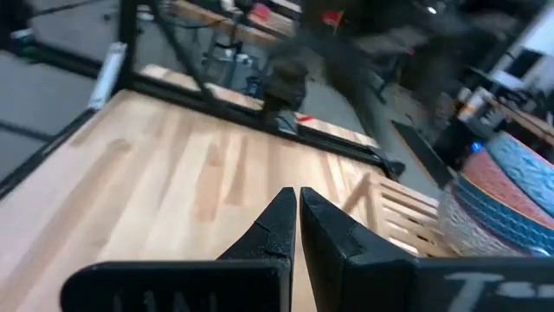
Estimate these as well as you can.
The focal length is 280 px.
* **camera-to-surface at (264, 82) distance:** 69.2 centimetres.
* **depth reading for the surface at (173, 35):** 63.8 centimetres.
* **farther target (the surface at (371, 41), the surface at (51, 244)):** The surface at (51, 244).
* **depth at the surface at (98, 133):** 53.4 centimetres.
* **the surface at (473, 176) camera range:** 32.2 centimetres.
* **the surface at (16, 231) depth (from camera):** 34.4 centimetres.
* **real distance the surface at (371, 41) to the surface at (98, 133):** 53.0 centimetres.
* **the surface at (473, 176) ↔ the surface at (173, 35) distance:** 63.4 centimetres.
